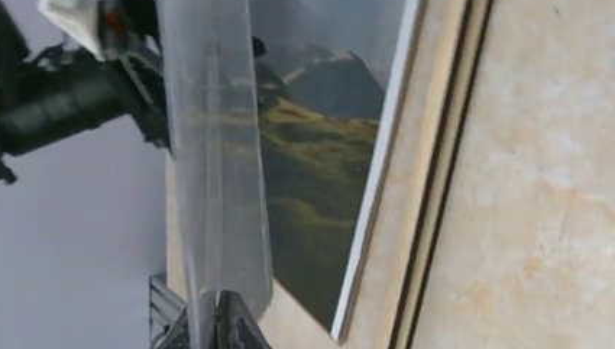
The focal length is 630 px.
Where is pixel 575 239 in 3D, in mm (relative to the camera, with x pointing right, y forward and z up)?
(153, 377, -38)

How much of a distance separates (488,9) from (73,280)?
70.0cm

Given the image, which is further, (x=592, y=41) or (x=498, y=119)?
(x=498, y=119)

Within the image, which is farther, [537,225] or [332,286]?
[332,286]

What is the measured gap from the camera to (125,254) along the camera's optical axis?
0.921 meters

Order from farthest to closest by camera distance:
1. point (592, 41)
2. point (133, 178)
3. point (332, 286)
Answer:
1. point (133, 178)
2. point (332, 286)
3. point (592, 41)

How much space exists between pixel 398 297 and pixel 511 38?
0.203 meters

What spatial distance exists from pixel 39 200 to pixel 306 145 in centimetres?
44.7

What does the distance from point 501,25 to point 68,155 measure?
62.7 cm

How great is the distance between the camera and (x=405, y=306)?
1.604 feet

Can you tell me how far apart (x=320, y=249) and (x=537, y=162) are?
23.3cm

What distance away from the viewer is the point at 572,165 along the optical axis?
37.6 centimetres

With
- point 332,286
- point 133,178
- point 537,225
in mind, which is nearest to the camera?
point 537,225

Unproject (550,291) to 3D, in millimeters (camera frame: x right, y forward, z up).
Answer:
(145, 391, -71)

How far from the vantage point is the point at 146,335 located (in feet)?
3.174

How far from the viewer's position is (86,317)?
902 millimetres

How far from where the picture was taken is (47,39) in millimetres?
803

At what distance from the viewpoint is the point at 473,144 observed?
434 mm

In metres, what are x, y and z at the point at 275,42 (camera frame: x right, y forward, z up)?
(-0.033, 0.614, 0.126)

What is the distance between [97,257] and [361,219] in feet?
1.712

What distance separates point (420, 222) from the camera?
1.545ft

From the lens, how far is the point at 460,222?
446mm
